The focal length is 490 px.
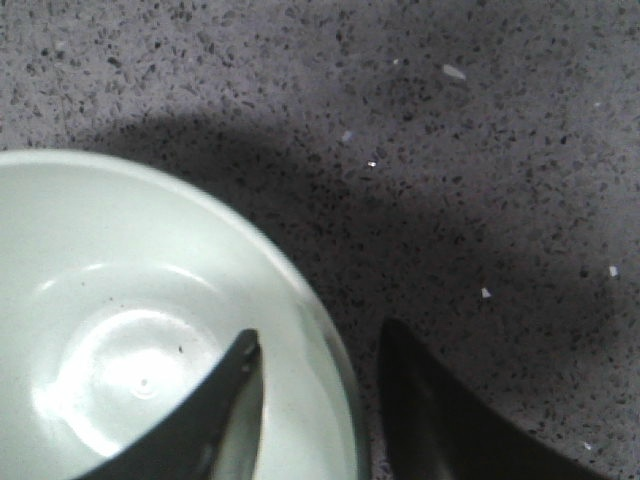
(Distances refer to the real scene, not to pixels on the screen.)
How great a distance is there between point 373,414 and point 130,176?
10.6 cm

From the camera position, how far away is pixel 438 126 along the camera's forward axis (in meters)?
0.154

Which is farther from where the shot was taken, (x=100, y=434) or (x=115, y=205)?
(x=100, y=434)

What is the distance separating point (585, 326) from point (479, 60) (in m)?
0.089

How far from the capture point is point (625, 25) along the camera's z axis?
0.152m

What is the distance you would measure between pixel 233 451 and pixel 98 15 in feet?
0.452

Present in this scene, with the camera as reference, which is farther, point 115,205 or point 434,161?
point 434,161

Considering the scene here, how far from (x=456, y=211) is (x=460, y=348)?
0.043 meters

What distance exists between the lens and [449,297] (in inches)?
6.13

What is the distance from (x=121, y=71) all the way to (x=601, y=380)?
17.9 cm

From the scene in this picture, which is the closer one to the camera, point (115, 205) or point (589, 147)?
point (115, 205)

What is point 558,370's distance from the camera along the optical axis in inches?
6.11

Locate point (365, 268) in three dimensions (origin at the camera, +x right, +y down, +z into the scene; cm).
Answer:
(1.5, 1.3, 15.6)

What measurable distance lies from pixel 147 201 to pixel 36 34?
0.084 m

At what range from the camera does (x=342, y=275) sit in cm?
15.6

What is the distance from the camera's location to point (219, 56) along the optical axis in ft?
0.511

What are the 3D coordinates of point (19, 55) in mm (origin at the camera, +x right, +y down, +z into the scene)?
(-95, -55, 158)

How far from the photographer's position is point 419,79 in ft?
0.506

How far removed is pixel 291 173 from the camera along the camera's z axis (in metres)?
0.156

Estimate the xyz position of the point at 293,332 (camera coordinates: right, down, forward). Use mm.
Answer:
(-6, 26, 125)

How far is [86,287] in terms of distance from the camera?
15.1 cm
